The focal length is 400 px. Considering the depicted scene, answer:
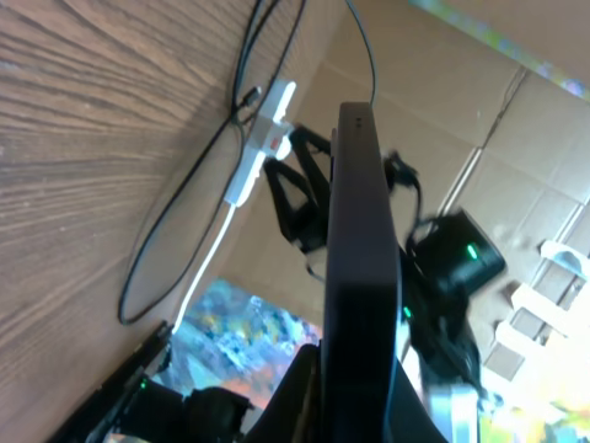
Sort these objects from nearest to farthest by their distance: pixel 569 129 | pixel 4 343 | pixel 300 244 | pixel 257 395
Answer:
pixel 4 343 → pixel 300 244 → pixel 569 129 → pixel 257 395

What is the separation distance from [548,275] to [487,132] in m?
0.43

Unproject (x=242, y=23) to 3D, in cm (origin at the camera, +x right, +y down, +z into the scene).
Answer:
(-4.4, -16.9, 34.8)

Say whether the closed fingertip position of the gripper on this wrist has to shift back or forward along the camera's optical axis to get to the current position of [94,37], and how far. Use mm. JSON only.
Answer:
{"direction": "forward", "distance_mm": 93}

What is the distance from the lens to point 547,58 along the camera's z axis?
0.86 m

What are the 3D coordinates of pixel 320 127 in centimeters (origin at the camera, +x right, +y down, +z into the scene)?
(6.6, -23.6, 100.4)

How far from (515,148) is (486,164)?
8.3 centimetres

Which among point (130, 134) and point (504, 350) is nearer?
point (130, 134)

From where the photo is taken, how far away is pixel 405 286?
36.9 centimetres

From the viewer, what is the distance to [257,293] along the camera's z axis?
1126mm

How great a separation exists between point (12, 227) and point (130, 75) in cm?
9.8

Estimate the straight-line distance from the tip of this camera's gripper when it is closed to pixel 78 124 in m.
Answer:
0.18

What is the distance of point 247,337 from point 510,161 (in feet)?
2.83

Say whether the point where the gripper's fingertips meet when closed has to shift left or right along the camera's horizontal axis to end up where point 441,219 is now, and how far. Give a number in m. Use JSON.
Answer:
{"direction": "right", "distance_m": 0.133}

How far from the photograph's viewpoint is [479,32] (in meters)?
0.91

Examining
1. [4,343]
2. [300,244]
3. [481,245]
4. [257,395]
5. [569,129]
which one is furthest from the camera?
[257,395]

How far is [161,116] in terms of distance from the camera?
0.958 ft

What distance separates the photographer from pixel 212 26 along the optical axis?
29.4cm

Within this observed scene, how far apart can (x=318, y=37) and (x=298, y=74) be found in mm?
82

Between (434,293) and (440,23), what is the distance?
31.77 inches

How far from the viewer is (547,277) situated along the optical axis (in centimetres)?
103.3

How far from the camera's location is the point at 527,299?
1.05 metres

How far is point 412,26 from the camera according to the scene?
93.1 cm

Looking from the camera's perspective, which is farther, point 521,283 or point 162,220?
point 521,283

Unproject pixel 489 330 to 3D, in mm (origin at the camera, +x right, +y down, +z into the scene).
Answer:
(552, 308, 1080)

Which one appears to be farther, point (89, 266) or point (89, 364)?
point (89, 364)

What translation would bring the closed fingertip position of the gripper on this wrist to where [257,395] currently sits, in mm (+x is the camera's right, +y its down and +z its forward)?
(-117, 486, 1108)
